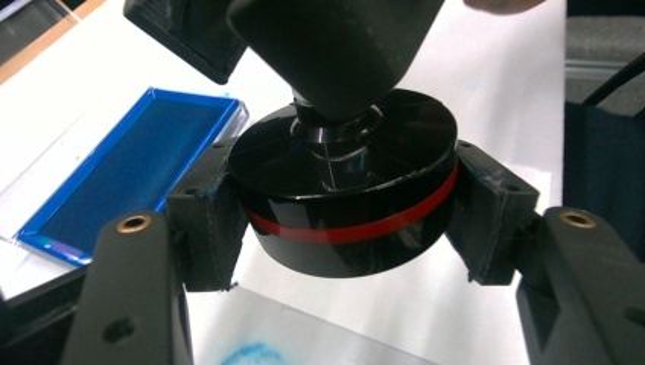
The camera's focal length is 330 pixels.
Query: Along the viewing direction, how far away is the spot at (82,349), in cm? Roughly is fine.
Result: approx. 4 centimetres
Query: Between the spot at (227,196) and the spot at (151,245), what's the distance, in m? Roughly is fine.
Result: approx. 0.02 metres
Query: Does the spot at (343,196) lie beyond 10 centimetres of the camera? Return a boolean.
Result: false
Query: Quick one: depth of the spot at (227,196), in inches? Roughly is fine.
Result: approx. 3 inches
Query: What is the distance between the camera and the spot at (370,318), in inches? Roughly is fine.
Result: approx. 6 inches
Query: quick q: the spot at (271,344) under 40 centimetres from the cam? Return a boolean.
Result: true
